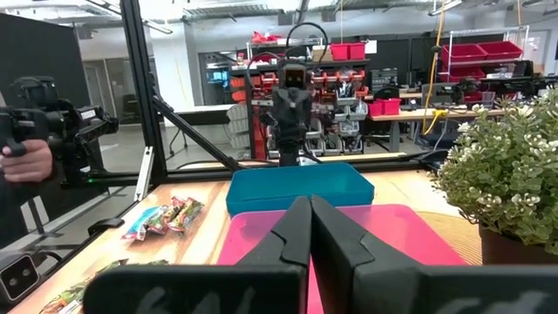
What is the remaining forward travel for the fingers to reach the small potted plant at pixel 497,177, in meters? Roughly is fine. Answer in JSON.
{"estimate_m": 0.15}

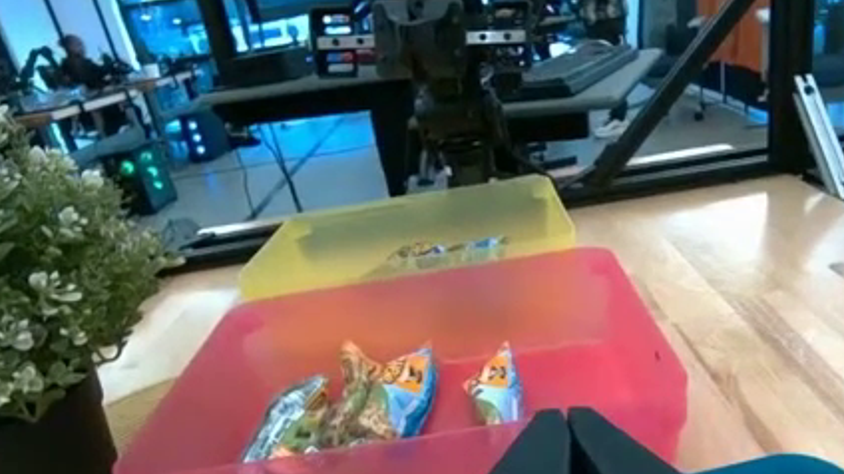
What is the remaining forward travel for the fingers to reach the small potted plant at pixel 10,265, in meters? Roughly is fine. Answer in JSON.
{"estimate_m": 0.19}

